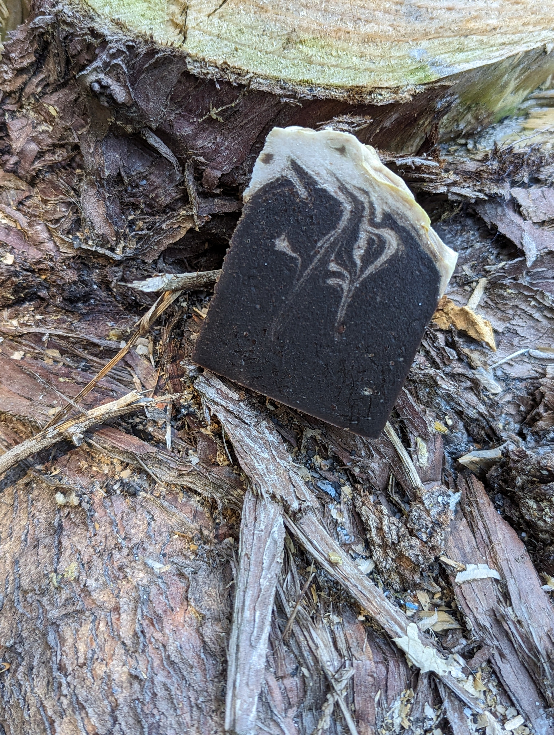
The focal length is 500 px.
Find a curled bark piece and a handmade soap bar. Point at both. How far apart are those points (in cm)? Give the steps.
Curled bark piece: at (306, 518), depth: about 13.8 cm
Handmade soap bar: at (326, 281), depth: about 13.6 cm
Gap in the image plane: about 6.5 cm
Depth gap = 13.8 - 13.6 = 0.2 cm
Distance = sqrt(gap in the image plane^2 + depth gap^2) = sqrt(6.5^2 + 0.2^2) = 6.5 cm
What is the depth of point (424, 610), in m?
0.14
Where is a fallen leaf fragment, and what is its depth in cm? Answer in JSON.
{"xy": [463, 321], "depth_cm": 16.7}
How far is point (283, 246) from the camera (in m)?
0.14
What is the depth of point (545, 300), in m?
0.17
